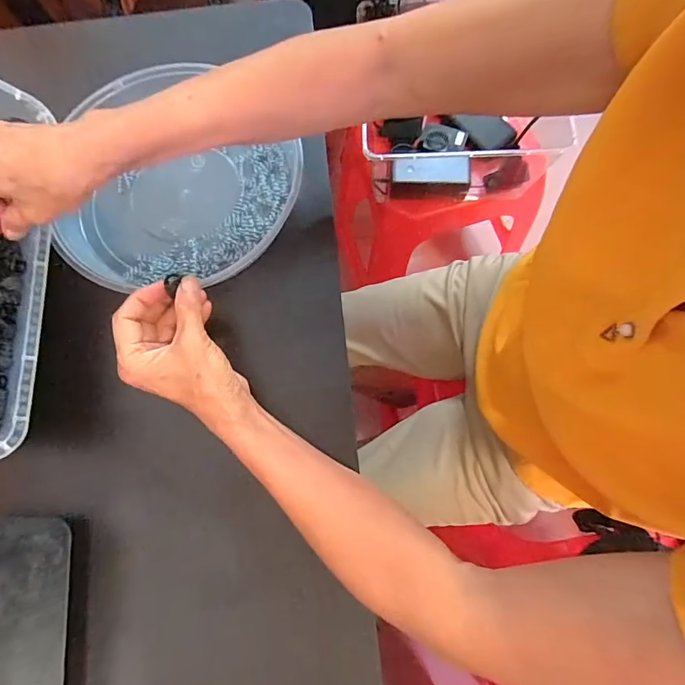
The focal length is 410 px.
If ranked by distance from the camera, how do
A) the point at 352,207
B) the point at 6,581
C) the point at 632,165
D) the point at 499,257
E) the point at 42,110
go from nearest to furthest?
1. the point at 632,165
2. the point at 6,581
3. the point at 42,110
4. the point at 499,257
5. the point at 352,207

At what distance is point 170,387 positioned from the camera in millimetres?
297

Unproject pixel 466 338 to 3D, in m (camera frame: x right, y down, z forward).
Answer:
(0.164, -0.005, 0.547)

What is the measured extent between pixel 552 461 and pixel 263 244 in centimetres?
33.1

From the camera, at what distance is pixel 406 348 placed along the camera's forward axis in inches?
22.69

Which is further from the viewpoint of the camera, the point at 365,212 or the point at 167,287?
the point at 365,212

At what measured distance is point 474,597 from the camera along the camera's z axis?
240 millimetres

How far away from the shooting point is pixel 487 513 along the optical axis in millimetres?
517

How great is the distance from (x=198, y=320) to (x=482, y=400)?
313 mm

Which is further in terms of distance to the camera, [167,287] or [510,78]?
[167,287]

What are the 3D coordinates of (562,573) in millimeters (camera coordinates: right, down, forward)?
(123, 129, 230)

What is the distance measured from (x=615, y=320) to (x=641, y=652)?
0.577 feet

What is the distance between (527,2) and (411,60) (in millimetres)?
75

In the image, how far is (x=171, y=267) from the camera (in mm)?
380

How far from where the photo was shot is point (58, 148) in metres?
0.267

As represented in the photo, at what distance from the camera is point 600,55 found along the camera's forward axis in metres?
0.229

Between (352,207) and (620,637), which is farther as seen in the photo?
(352,207)

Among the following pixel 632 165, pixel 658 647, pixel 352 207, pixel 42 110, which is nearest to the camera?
pixel 658 647

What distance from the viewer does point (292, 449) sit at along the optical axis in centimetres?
29.9

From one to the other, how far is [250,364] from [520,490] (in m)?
0.352

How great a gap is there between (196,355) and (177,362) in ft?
0.049

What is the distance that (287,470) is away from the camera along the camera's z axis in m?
0.286

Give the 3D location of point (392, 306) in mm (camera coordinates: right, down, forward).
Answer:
(69, -50, 572)
